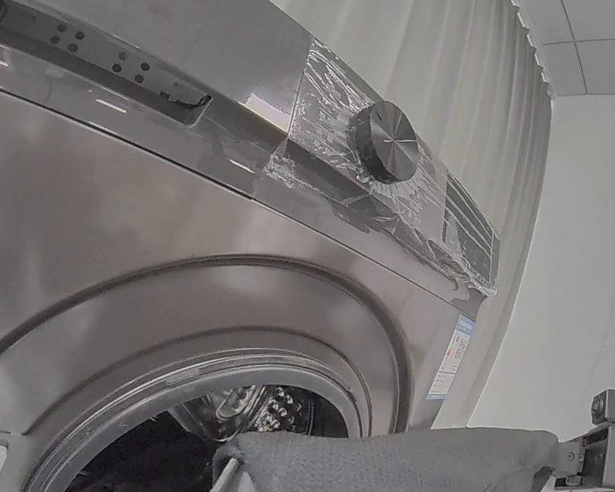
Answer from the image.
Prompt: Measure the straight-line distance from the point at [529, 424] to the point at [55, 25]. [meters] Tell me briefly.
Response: The estimated distance from the point at [55, 25] to the point at [529, 424] is 2.717m.

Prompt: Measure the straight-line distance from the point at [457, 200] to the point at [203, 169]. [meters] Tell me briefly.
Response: The estimated distance from the point at [203, 169] to the point at [457, 200] is 0.269m.

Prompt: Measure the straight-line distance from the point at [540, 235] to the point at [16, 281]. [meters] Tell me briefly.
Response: The estimated distance from the point at [16, 281] to the point at [540, 235] is 2.807m.

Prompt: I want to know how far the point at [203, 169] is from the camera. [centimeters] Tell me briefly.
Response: The point at [203, 169] appears at a camera distance of 16.3cm.

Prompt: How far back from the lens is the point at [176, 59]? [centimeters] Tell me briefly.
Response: The depth of the point at [176, 59] is 13.6cm.

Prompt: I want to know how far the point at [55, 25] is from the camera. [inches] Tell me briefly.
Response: Seen from the camera, the point at [55, 25] lies at a depth of 4.1in.

